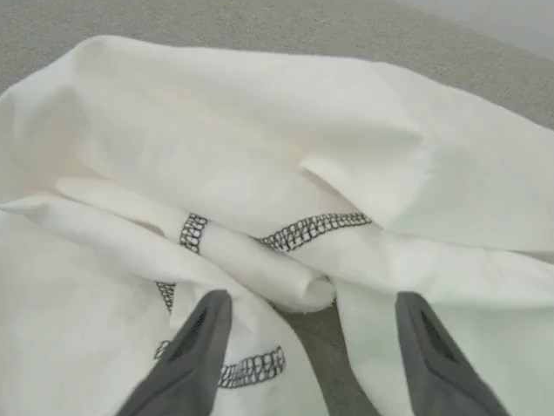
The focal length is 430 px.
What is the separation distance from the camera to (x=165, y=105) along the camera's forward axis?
0.16 m

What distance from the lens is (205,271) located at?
5.76 inches

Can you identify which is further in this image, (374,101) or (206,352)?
(374,101)

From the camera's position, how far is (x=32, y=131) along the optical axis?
16.0cm

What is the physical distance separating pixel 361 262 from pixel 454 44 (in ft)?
0.82

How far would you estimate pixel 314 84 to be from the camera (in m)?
0.14

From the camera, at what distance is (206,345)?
0.288 feet

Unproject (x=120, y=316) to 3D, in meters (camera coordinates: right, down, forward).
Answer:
(-0.063, 0.044, 0.176)

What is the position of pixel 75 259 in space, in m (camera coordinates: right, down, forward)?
(-0.083, 0.022, 0.185)

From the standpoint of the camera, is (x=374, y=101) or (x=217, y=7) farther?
(x=217, y=7)

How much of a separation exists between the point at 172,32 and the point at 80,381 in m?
0.25

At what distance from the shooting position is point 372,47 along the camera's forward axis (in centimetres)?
31.0

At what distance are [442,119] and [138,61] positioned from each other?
0.10 metres

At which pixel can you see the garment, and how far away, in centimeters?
(281, 135), 15.0 centimeters

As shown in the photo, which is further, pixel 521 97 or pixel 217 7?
pixel 217 7

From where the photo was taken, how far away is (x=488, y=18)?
43.9 centimetres

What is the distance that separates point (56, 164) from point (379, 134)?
117 mm

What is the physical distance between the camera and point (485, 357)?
0.14 metres
